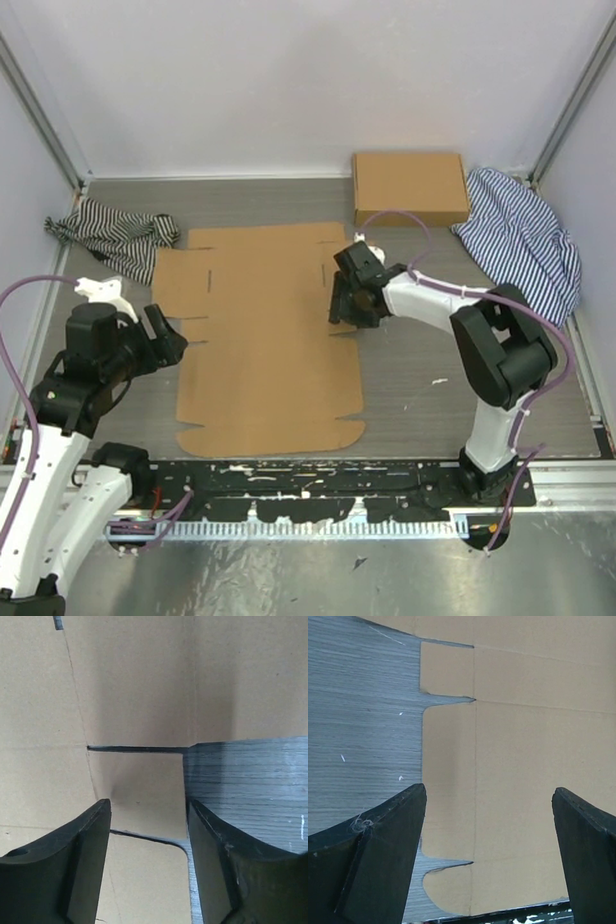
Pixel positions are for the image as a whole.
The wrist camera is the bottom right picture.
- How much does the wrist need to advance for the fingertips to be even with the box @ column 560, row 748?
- 14.5 centimeters
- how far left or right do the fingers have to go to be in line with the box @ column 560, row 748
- right by 9.0 centimeters
